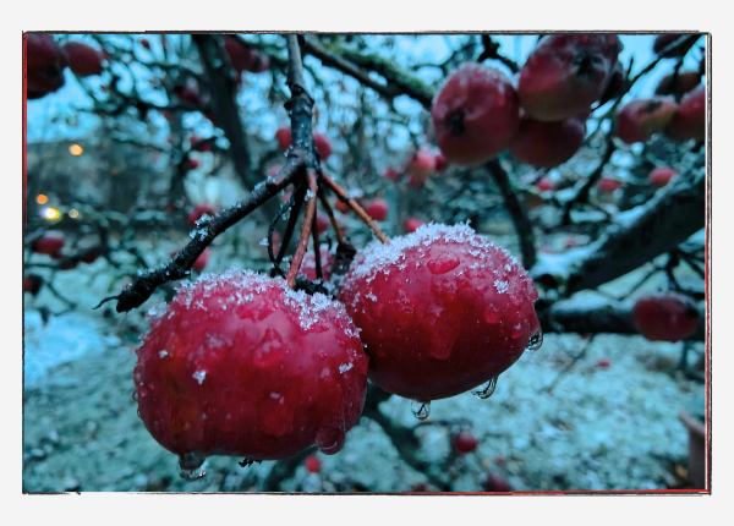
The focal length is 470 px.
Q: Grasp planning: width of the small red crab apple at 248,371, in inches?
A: Maybe 2 in.
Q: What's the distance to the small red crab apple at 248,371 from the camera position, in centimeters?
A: The camera is 10 cm from the small red crab apple at 248,371.
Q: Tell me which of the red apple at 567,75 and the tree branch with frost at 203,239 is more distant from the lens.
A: Looks like the red apple.
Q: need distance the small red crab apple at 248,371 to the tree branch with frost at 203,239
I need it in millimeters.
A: Just about 31 mm.
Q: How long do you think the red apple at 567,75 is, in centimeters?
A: I make the red apple at 567,75 about 5 cm.
